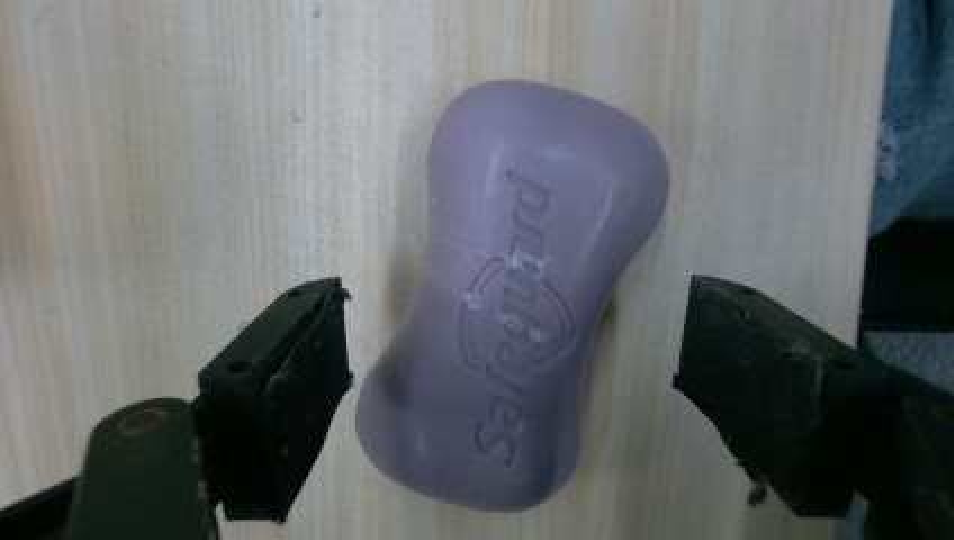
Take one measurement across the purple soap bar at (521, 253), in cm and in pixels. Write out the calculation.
Actual size ≈ 8.3 cm
Edge pixels: (439, 499), (575, 93)
Size in pixels = √((575 − 439)² + (499 − 93)²) = 428 px
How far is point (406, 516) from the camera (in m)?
0.13
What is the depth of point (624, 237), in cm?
9.1
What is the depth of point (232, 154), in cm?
12.1
